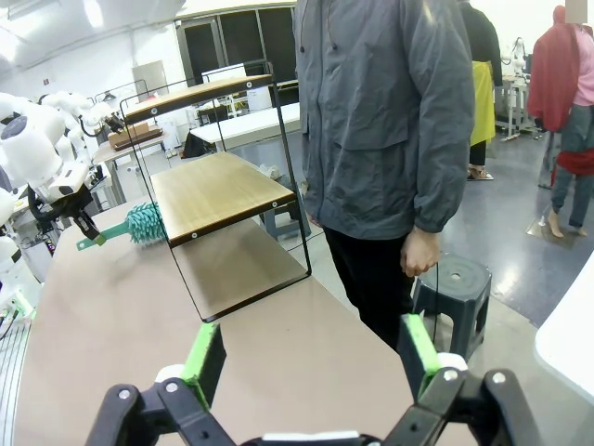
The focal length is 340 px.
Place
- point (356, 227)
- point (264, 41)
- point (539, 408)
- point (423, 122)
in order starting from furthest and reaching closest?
1. point (264, 41)
2. point (539, 408)
3. point (356, 227)
4. point (423, 122)

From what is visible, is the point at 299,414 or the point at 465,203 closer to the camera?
the point at 299,414

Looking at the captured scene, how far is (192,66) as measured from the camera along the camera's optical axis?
19.344 feet

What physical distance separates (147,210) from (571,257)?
2134 mm

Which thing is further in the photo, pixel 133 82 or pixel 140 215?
pixel 133 82

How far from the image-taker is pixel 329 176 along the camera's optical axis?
0.725 m

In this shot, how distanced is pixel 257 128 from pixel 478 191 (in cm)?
177.9

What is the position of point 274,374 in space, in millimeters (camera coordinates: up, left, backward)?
(-190, 31, -416)

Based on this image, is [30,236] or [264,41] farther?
[264,41]

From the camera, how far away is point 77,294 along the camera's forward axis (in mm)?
649

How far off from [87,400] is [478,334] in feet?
4.351

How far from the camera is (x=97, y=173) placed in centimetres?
61.4

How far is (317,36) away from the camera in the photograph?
60.6 cm

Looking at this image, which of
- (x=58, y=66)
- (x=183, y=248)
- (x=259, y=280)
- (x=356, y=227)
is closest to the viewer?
(x=259, y=280)

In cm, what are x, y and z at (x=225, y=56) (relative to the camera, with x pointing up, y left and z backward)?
(368.2, 150.4, -624.1)

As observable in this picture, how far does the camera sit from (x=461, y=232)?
1.977 m

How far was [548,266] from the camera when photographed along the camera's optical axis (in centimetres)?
149.8

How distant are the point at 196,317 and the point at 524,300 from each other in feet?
5.046

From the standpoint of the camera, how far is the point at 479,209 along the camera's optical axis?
7.105ft

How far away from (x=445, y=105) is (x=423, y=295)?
84.0cm

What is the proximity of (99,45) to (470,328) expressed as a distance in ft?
21.344

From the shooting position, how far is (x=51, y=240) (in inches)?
80.72

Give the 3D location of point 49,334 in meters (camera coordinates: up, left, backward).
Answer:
(-0.213, 0.515, -0.534)
